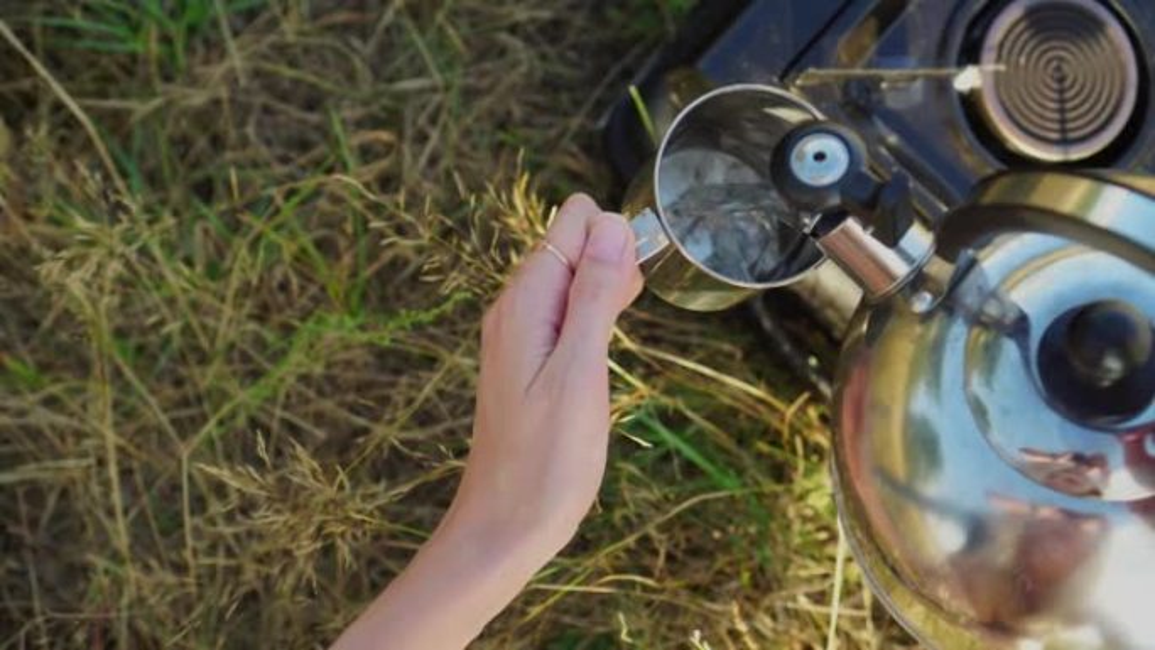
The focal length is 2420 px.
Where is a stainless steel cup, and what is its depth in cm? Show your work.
Position in the image: (720, 201)
Endpoints: (696, 309), (747, 85)
Apparent size = √((747 − 696)² + (309 − 85)²) = 230 px
True size ≈ 9.5 cm
Depth = focal length × true size / apparent size = 2420 × 9.5 / 230 = 100.0 cm
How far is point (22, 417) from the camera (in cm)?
122.9
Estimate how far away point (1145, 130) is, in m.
1.060
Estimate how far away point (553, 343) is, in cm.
93.3
